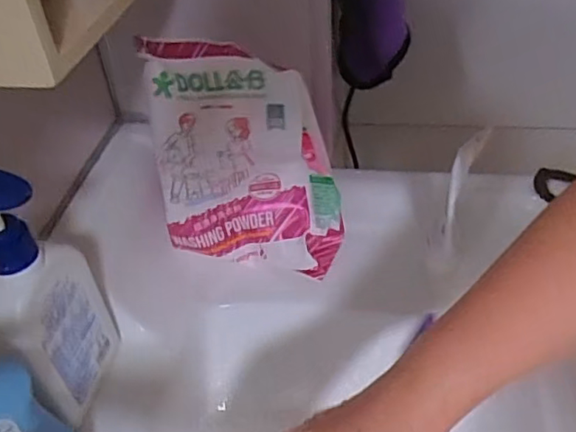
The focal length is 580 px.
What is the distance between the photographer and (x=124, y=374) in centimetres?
46.1

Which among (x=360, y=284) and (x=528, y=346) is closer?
(x=528, y=346)

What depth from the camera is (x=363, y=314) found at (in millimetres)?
505

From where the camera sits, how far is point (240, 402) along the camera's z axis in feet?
1.720

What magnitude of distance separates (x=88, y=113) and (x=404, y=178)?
1.046ft

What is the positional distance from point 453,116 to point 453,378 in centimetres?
61.8

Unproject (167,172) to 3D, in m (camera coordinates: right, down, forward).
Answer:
(-0.099, -0.035, 0.471)

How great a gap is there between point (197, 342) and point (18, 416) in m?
0.189

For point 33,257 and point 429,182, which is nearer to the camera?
point 33,257

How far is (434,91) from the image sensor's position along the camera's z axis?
819 millimetres

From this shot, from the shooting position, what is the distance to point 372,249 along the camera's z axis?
55.3 centimetres

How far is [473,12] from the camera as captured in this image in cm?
73.2

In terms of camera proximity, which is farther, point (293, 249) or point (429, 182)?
point (429, 182)

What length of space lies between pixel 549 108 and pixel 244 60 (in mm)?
602

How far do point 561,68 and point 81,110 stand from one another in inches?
25.84

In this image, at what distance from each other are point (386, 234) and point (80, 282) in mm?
288

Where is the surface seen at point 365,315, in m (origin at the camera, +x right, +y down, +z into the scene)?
(0.067, 0.086, 0.506)

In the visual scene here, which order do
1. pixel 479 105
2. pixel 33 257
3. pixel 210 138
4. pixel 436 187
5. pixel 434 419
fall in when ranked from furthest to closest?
pixel 479 105
pixel 436 187
pixel 210 138
pixel 33 257
pixel 434 419

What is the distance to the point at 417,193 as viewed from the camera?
1.898 feet

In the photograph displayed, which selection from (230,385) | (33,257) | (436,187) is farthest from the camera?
(436,187)

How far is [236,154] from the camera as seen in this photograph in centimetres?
46.2

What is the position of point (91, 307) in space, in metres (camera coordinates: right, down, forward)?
(-0.147, 0.068, 0.429)

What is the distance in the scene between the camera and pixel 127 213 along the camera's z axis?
540 mm
